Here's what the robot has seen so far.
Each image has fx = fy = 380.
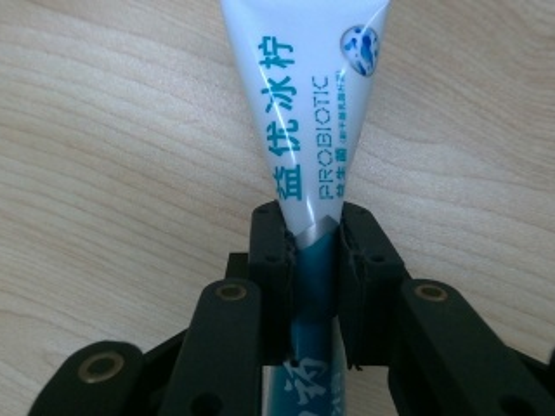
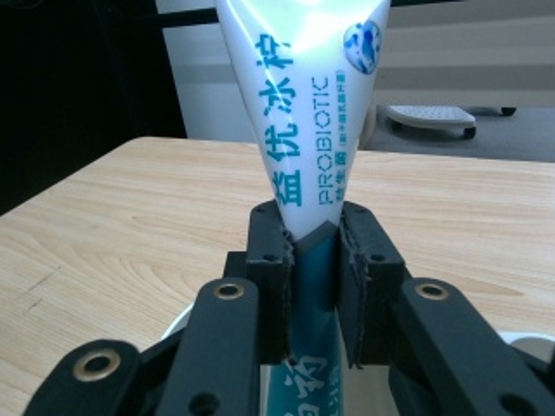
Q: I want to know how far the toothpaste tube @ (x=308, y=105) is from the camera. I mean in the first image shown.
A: ~3.1 in
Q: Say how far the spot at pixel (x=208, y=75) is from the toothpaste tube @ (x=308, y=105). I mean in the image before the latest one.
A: ~2.6 in
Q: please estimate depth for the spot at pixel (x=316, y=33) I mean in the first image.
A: ~3.0 in
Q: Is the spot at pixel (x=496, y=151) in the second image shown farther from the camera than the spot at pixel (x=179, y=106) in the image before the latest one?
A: yes
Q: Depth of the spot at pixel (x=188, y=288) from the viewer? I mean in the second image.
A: ~10.8 in
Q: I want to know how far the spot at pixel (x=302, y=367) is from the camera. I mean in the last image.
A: ~3.7 in
